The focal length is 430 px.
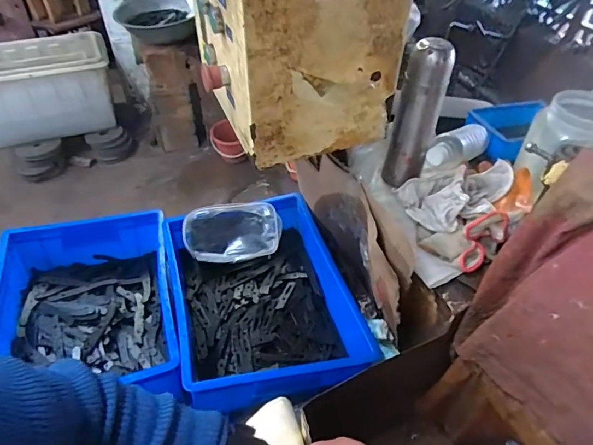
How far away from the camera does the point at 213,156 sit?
2336 mm

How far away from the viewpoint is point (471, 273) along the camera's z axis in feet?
1.923

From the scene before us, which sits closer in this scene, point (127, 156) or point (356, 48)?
point (356, 48)

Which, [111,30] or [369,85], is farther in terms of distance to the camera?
[111,30]

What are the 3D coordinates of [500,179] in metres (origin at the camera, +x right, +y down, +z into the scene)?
(0.309, -0.065, 0.644)

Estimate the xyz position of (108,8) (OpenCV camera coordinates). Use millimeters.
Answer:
(-1007, -1145, 2276)

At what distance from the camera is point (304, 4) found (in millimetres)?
439

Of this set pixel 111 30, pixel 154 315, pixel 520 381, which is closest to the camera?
pixel 520 381

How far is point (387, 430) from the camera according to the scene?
67.7 cm

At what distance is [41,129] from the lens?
2.109 m

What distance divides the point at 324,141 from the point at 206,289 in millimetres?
425

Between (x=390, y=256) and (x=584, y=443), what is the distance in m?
0.289

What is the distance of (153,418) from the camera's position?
15.08 inches

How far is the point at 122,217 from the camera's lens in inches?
34.72

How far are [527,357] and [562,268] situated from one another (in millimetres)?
100

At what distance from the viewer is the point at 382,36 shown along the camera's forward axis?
498 millimetres

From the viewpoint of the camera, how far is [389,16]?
1.590ft

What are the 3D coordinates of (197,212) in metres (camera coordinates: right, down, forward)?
(-0.202, -0.021, 0.869)

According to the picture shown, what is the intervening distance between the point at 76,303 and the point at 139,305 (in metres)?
0.114

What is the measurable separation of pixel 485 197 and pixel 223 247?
1.653 ft

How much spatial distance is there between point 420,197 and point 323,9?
32.0 cm

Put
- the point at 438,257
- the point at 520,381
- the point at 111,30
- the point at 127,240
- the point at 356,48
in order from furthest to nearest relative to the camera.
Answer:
the point at 111,30 → the point at 127,240 → the point at 438,257 → the point at 356,48 → the point at 520,381

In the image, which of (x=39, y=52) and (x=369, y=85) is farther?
(x=39, y=52)
